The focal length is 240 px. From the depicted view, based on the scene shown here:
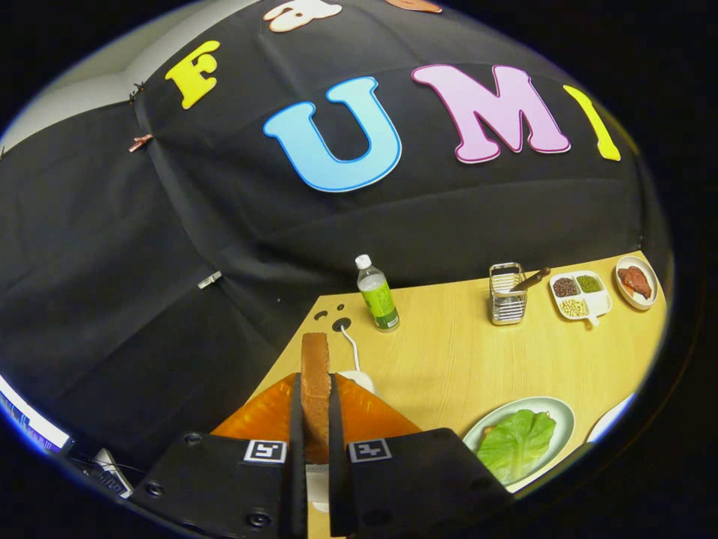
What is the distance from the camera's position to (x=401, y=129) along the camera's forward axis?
483mm

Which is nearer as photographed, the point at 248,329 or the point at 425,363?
the point at 425,363

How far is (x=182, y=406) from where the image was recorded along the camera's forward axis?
1.900 ft

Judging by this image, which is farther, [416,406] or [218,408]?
[218,408]

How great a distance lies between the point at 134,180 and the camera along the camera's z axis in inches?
23.85

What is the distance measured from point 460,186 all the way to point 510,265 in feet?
0.778

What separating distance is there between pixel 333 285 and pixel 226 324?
0.471 meters

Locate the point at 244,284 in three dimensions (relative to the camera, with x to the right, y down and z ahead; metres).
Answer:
(-0.442, 0.063, 0.875)

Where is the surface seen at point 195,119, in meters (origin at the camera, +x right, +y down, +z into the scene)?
(-0.530, -0.622, 0.551)

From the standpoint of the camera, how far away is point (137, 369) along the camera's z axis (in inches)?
19.51

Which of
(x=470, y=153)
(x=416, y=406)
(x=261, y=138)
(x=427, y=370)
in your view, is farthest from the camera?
(x=261, y=138)

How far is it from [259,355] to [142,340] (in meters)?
0.506

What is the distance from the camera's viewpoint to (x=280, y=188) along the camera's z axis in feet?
2.164

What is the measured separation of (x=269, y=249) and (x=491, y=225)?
0.699 m

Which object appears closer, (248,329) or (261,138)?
(261,138)

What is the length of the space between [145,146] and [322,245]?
3.237 ft

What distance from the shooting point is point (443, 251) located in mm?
643

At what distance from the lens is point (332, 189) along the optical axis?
24.54 inches

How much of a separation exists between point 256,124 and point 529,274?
886 mm

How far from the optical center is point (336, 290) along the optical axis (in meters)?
0.831

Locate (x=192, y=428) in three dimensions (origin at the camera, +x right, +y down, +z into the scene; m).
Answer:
(-0.593, 0.695, 0.567)

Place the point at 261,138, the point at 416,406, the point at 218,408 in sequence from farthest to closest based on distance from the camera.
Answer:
the point at 218,408
the point at 261,138
the point at 416,406

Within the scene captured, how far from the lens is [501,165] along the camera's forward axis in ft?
1.512
